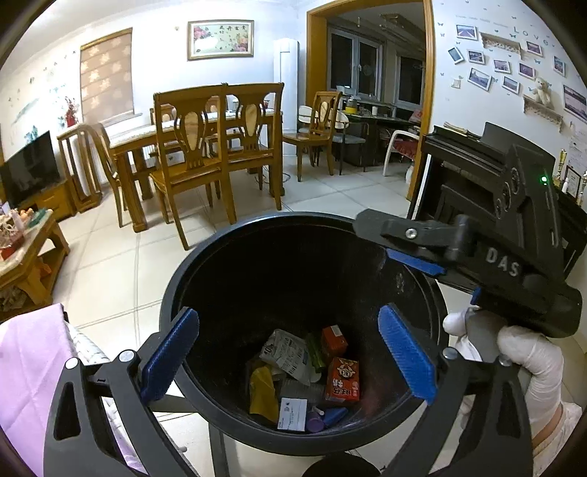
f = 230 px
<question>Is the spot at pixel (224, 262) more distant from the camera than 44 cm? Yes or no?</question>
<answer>No</answer>
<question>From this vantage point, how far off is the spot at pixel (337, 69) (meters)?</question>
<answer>3.161 m</answer>
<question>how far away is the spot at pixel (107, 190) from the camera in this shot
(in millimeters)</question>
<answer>2410 mm</answer>
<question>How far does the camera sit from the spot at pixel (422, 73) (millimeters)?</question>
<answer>3302 mm</answer>
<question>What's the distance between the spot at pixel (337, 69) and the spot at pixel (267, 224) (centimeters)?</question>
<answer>440.5 cm</answer>
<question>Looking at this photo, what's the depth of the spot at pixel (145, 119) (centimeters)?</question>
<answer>229.8 cm</answer>
